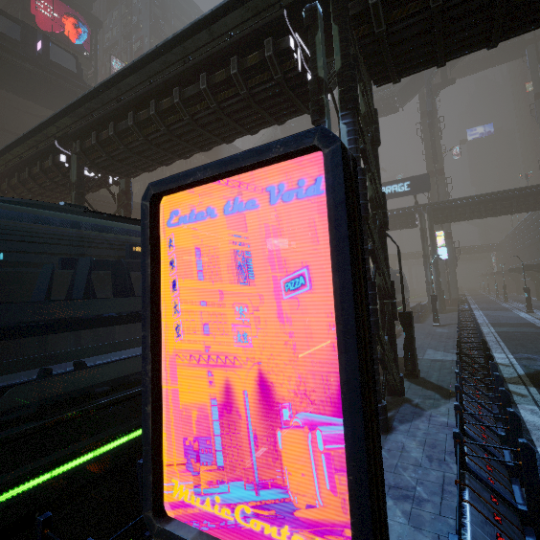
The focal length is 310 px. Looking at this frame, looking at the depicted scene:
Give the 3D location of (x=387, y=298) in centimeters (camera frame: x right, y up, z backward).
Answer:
(382, -90, -986)

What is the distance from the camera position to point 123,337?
17.2 metres

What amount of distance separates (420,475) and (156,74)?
14.7m

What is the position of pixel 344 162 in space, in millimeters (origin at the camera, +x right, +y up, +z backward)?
(576, 837, -2309)

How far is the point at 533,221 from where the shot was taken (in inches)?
1676

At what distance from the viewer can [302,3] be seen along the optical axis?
879 centimetres

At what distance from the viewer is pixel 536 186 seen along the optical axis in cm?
2805

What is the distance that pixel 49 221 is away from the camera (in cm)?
528

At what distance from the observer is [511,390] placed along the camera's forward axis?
382 inches

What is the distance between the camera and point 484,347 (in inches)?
409

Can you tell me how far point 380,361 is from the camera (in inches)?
333

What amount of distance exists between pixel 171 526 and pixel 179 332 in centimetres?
186

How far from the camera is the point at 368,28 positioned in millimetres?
7754

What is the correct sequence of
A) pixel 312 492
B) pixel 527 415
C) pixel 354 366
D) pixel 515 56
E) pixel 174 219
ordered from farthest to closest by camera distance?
pixel 515 56
pixel 527 415
pixel 312 492
pixel 174 219
pixel 354 366

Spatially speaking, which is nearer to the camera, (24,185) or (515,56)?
(24,185)

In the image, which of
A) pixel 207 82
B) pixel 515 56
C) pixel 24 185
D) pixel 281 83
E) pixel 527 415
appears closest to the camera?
pixel 527 415

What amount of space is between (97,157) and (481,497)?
57.9 feet

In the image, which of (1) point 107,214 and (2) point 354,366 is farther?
(1) point 107,214

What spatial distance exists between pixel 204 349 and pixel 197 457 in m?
1.86

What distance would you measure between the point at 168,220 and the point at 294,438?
17.4 feet

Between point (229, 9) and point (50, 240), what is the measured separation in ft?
81.1

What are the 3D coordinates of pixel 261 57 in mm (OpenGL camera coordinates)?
(-246, 6601, -9221)
